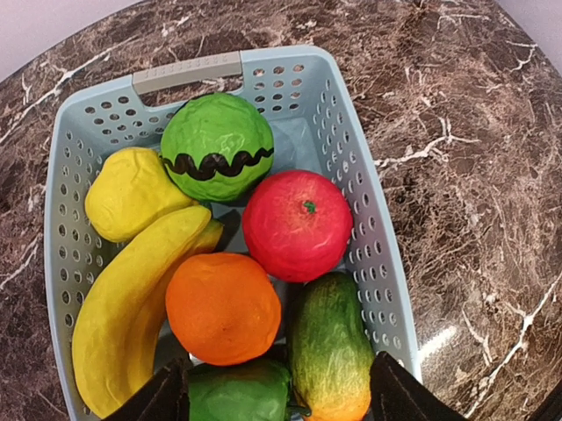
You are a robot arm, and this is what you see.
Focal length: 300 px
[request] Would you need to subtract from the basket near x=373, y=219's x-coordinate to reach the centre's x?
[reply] yes
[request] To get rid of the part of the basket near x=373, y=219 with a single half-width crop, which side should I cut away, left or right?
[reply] right
